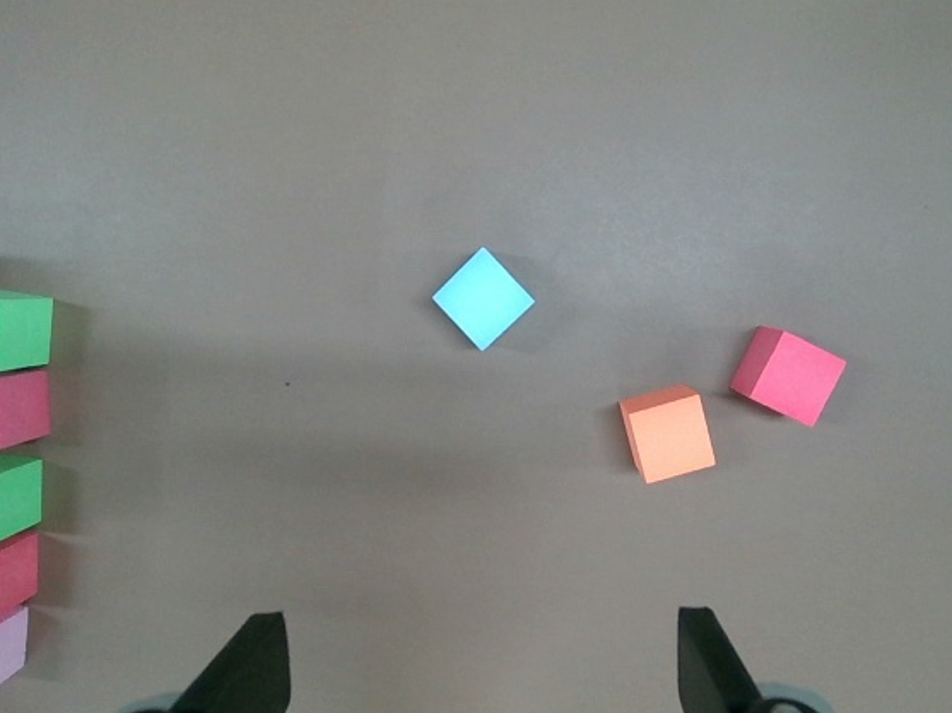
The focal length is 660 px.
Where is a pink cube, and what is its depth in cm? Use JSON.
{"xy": [787, 373], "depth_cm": 54.3}
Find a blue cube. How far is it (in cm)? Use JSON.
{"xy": [482, 300], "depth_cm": 53.2}
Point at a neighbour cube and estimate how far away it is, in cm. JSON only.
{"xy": [665, 419], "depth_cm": 54.4}
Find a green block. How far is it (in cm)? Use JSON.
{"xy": [12, 318], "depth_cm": 54.2}
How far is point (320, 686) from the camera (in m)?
0.637
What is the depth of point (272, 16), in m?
0.555
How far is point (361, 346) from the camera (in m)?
0.593
